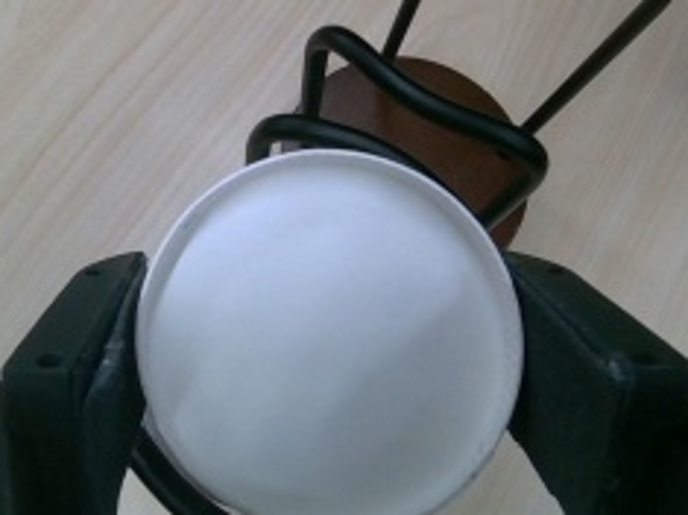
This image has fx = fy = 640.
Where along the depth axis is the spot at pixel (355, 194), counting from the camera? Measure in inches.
About 3.4in from the camera.

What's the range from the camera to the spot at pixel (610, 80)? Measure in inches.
It's roughly 12.5in from the lens.

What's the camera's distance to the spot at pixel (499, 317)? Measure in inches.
Approximately 3.5in.

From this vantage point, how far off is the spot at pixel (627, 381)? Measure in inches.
The depth is 2.9in.

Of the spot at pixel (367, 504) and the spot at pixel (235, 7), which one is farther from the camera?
The spot at pixel (235, 7) is deeper.

